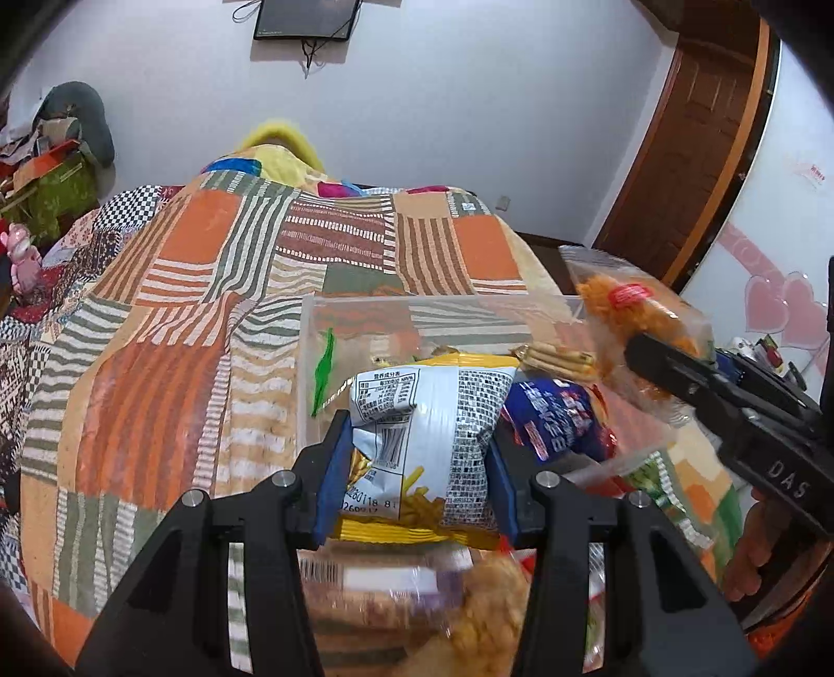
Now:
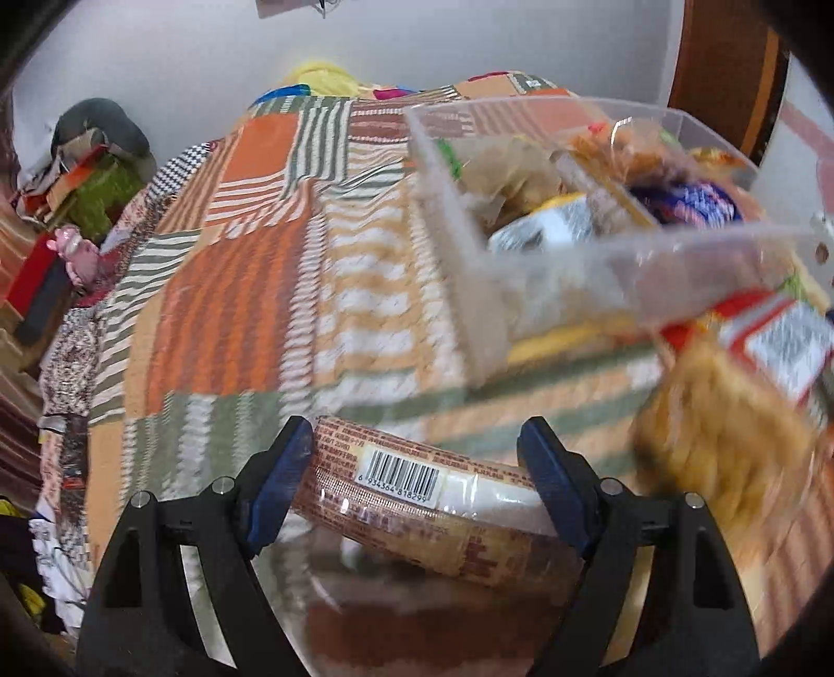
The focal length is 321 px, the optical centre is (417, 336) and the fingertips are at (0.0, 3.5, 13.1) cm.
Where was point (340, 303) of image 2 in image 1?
[233, 467]
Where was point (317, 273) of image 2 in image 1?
[219, 422]
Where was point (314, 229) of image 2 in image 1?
[222, 372]
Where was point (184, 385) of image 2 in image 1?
[113, 488]
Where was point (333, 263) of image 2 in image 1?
[231, 427]
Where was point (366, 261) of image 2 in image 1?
[255, 434]
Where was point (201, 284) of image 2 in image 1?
[127, 387]
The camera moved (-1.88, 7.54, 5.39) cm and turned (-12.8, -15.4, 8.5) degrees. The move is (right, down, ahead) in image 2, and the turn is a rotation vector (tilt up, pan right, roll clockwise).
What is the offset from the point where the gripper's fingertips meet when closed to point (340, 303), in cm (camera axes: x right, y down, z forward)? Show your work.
Same point in image 1: (233, 467)
Lens distortion: too large to triangulate
Depth: about 16.3 cm
Right of the camera = (x - centre x) * depth / focal length = (340 - 417) * 16.3 / 321 = -3.9 cm
Down from the camera = (y - centre y) * depth / focal length = (303 - 336) * 16.3 / 321 = -1.7 cm
From the fingertips = (right, down, depth) - fingertips = (-3.9, -1.7, 16.3) - (0.0, 3.5, 13.1) = (-3.9, -5.2, 3.2) cm
Between the fingers? no
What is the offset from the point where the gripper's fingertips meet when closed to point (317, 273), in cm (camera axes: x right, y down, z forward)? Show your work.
Same point in image 1: (219, 422)
Lens distortion: too large to triangulate
Depth: about 20.7 cm
Right of the camera: about -6.8 cm
Down from the camera: about -4.3 cm
From the fingertips = (right, down, depth) - fingertips = (-6.8, -4.3, 20.7) - (0.0, 3.5, 13.1) = (-6.8, -7.8, 7.6) cm
Between the fingers? no
